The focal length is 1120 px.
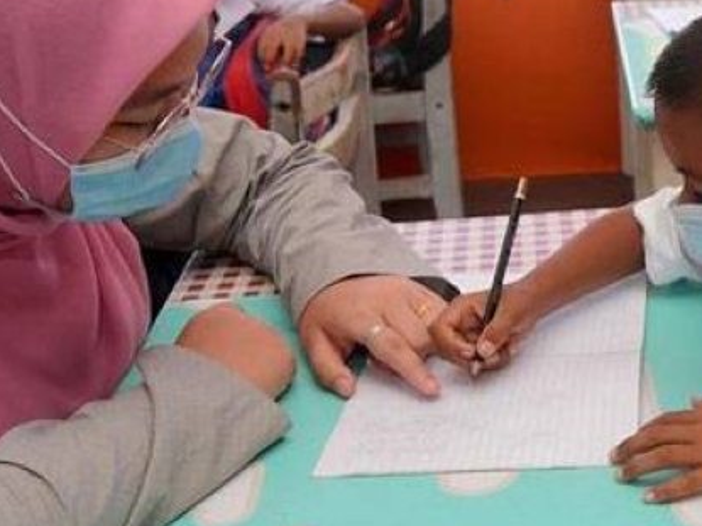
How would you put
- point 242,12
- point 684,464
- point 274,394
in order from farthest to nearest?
point 242,12 > point 274,394 > point 684,464

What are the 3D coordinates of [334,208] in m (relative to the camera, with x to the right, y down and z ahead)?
(-0.02, -0.06, 1.13)

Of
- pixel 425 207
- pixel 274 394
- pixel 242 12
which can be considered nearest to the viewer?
pixel 274 394

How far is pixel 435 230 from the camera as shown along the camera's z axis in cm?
130

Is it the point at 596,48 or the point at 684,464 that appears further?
the point at 596,48

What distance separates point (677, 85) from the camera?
37.7 inches

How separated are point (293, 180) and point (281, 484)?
1.50 feet

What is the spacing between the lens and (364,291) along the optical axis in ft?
3.21

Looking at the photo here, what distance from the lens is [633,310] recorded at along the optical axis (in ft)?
3.38

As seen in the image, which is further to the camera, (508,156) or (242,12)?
(508,156)

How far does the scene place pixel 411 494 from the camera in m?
0.77

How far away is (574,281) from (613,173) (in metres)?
2.86

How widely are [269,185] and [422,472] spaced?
48 cm

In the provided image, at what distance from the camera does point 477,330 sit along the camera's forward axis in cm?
95

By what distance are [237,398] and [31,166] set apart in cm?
23

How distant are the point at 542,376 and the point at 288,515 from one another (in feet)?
0.88

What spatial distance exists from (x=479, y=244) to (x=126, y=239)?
40cm

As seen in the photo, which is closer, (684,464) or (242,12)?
(684,464)

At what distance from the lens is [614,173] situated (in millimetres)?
3796

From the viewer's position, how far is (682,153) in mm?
963

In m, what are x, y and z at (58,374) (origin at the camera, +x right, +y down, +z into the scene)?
(-0.24, 0.09, 0.92)

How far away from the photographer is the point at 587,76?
369cm

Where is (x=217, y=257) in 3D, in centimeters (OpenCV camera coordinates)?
(-15, -1, 122)
